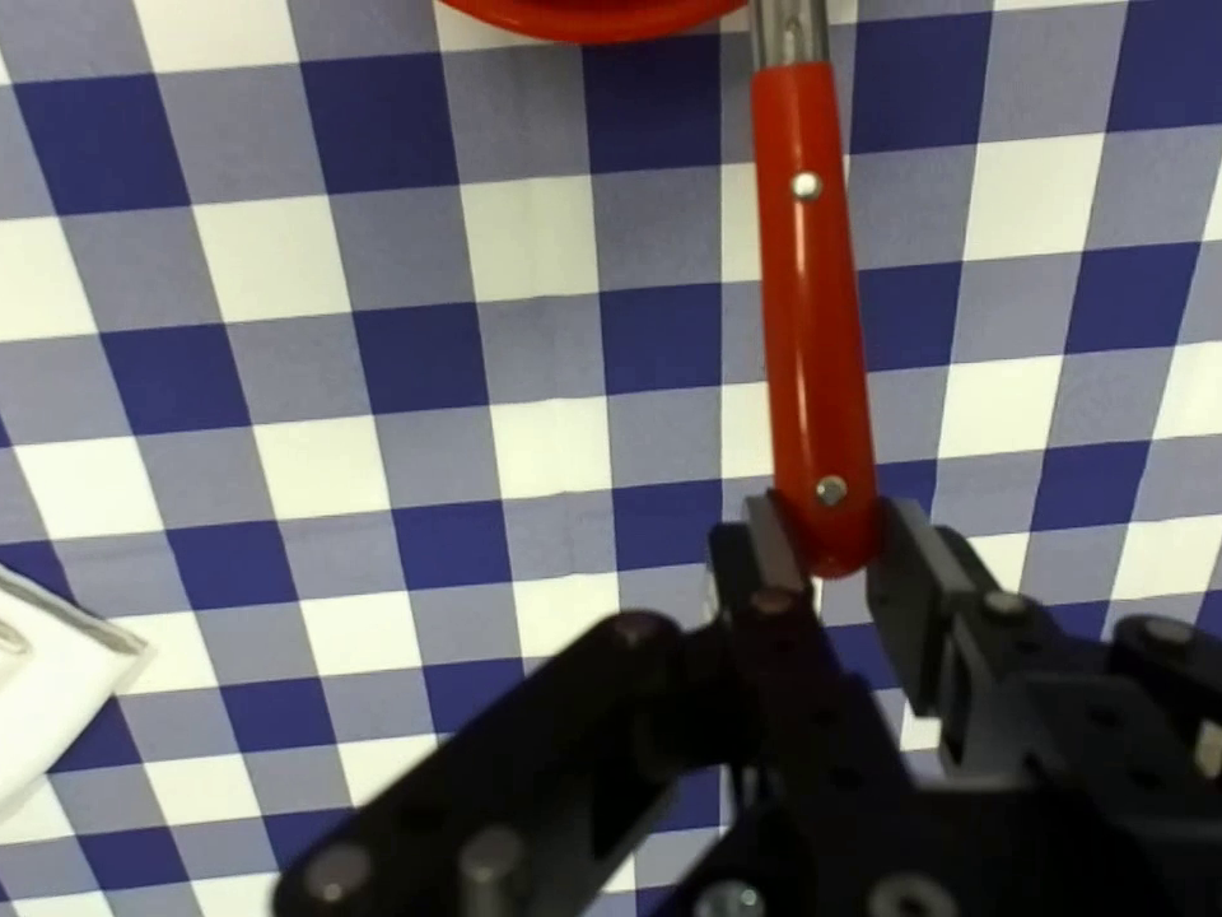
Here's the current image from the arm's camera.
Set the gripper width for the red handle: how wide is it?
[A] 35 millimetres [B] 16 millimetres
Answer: B
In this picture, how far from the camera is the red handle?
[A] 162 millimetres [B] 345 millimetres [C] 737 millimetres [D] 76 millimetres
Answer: A
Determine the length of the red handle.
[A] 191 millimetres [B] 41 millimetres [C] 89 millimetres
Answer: C
